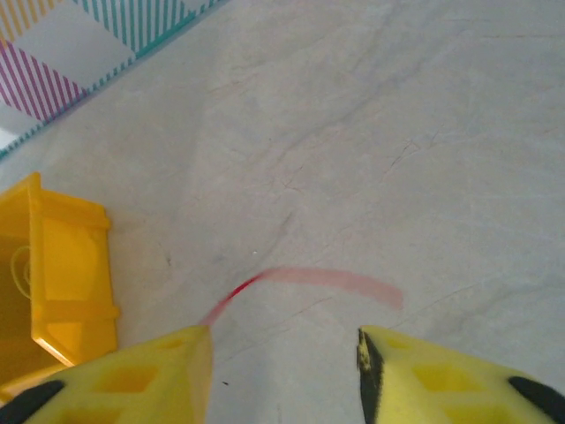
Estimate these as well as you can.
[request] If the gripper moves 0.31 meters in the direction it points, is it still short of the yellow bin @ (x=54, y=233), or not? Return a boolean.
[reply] false
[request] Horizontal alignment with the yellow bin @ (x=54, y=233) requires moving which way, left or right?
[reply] left
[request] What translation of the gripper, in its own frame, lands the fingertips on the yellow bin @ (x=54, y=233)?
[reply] left: 0.193 meters, down: 0.072 meters, forward: 0.185 meters
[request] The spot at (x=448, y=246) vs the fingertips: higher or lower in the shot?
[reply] higher
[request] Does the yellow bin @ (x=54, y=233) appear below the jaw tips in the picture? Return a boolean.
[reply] false
